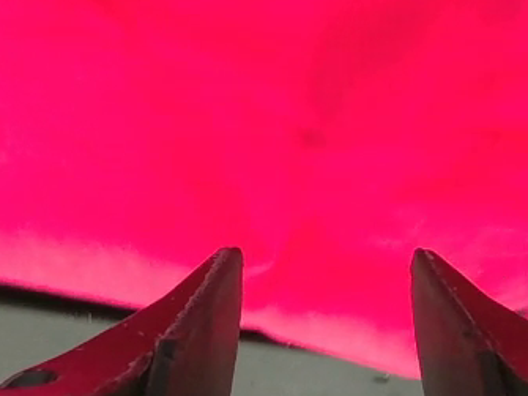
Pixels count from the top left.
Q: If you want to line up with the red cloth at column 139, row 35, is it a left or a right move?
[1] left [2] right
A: [1]
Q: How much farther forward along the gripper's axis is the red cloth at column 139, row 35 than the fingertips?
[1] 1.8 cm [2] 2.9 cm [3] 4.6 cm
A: [3]
